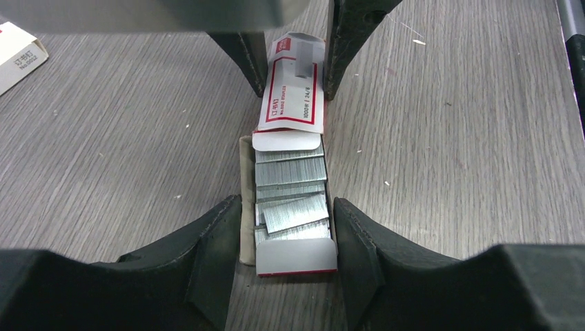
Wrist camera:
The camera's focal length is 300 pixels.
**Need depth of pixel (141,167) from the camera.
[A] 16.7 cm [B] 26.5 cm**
[A]

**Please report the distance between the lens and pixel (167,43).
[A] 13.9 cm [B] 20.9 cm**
[B]

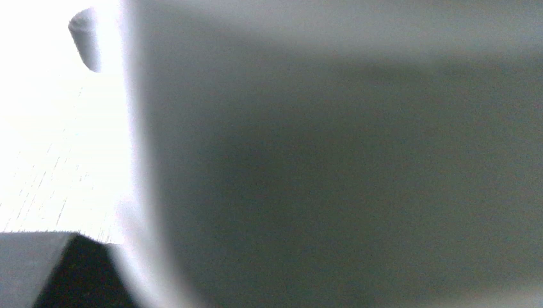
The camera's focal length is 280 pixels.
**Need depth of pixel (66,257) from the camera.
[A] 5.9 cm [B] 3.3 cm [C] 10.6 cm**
[B]

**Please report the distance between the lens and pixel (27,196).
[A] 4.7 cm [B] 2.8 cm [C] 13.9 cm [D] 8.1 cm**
[C]

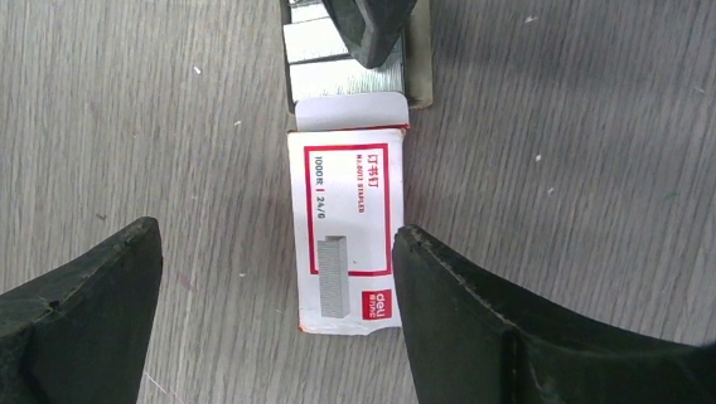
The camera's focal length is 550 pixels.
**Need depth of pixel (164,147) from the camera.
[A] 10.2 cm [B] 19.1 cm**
[B]

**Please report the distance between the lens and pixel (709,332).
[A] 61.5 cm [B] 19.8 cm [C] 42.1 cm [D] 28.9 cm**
[B]

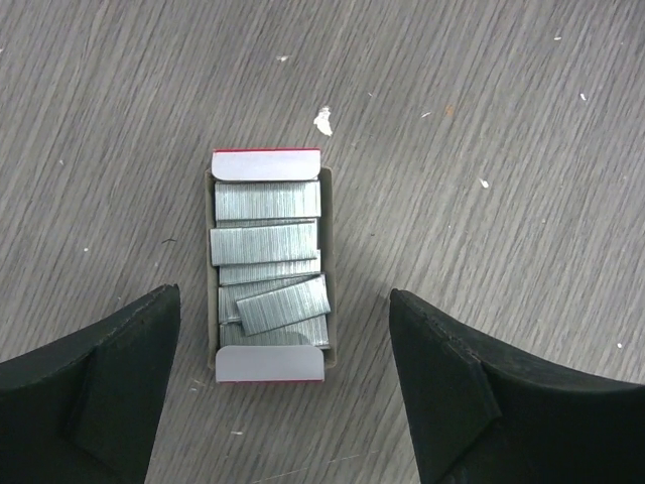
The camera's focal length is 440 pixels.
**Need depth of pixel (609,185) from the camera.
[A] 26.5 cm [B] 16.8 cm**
[B]

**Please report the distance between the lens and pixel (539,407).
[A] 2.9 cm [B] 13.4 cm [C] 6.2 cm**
[C]

